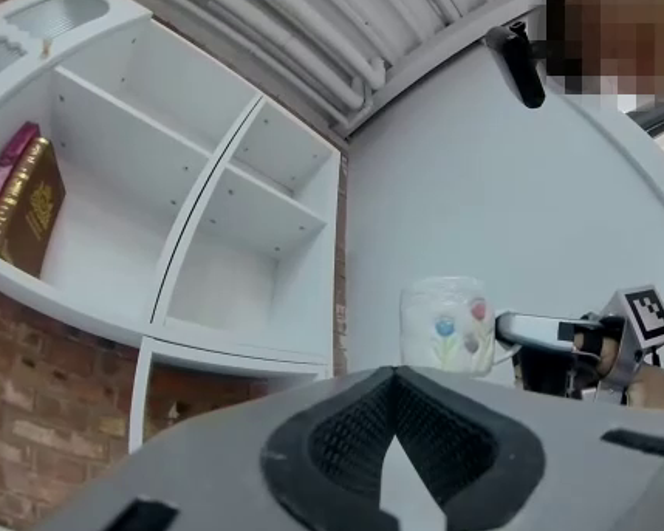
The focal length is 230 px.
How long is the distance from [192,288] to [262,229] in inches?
8.74

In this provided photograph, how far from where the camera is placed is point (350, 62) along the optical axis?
92.2cm

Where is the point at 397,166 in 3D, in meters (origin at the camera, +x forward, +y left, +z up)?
(1.013, -0.293, 0.471)

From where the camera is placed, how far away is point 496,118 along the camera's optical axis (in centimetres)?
65.4

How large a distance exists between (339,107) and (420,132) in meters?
0.502

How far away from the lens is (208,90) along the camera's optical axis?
557 millimetres

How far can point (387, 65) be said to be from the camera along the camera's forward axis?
121.7 cm

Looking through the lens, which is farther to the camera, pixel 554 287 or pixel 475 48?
pixel 475 48

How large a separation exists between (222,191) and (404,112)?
116.1cm

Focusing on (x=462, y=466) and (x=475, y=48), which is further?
(x=475, y=48)

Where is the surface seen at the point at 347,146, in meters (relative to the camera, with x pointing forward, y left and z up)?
(1.477, -0.080, 0.806)

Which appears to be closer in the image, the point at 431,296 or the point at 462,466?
the point at 462,466

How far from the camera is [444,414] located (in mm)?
67

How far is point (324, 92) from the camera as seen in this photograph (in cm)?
110.0

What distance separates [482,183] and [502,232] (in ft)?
0.681

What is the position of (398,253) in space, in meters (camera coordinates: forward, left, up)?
(0.829, -0.242, 0.045)

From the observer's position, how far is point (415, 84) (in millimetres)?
1180

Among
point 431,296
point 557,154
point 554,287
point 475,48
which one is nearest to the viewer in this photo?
point 431,296

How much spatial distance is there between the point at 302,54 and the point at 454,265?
1.174m

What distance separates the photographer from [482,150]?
2.194 feet

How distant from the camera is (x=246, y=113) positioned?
0.519 meters

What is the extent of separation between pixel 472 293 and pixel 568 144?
71.6 centimetres

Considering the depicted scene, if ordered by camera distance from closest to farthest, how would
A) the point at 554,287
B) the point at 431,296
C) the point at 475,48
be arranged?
1. the point at 431,296
2. the point at 554,287
3. the point at 475,48
